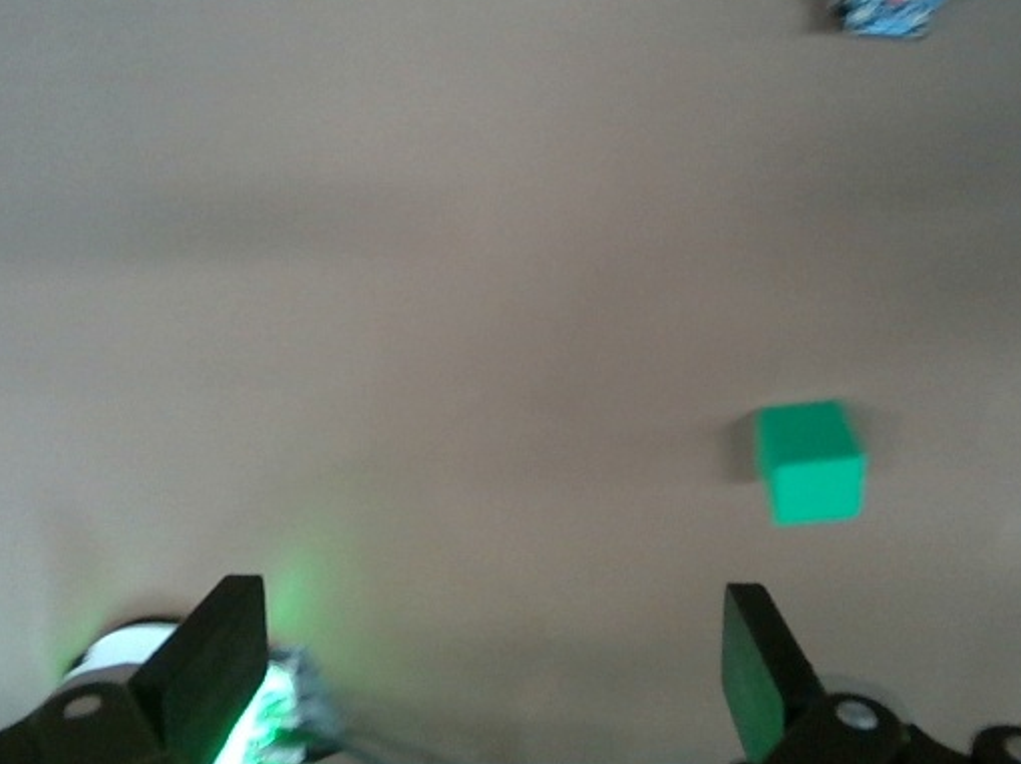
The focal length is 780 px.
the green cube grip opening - 2 inches.
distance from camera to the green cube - 17 inches.
